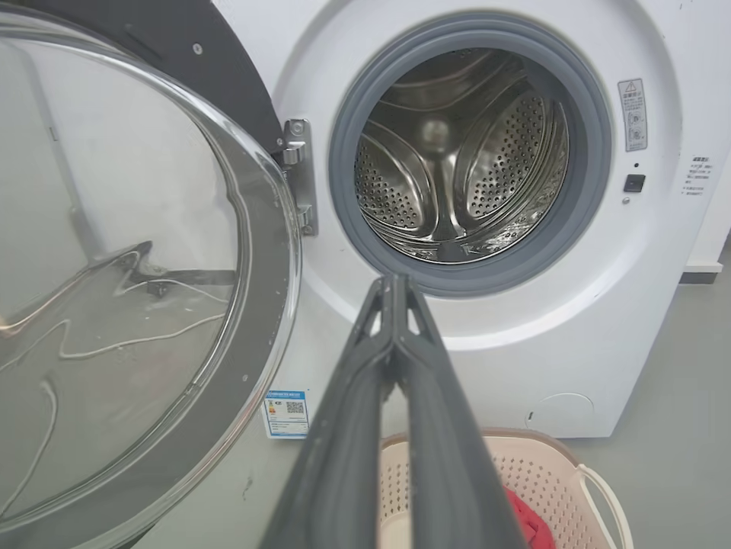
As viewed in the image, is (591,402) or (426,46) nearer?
(426,46)

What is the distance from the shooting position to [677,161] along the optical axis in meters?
0.396

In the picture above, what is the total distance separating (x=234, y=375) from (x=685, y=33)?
0.567 meters

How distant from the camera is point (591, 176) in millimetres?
431

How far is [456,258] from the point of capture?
0.535 meters

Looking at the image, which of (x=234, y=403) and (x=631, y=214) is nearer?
(x=234, y=403)

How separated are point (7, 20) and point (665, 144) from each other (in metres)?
0.578

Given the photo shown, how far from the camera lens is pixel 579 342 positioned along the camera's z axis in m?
0.529

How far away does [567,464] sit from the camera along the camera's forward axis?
477mm

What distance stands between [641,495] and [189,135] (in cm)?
79.8

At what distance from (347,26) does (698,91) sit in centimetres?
38.6

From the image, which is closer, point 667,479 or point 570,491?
point 570,491

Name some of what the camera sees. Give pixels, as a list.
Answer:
- washing machine door [86, 268]

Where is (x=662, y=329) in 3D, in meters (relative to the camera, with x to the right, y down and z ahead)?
(0.783, 0.148, 0.908)

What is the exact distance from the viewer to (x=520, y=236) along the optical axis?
1.688ft

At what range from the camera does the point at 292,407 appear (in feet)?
2.073

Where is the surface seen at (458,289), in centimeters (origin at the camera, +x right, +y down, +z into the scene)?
(13.1, 2.1, 52.1)

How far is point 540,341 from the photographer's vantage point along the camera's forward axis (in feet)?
1.745
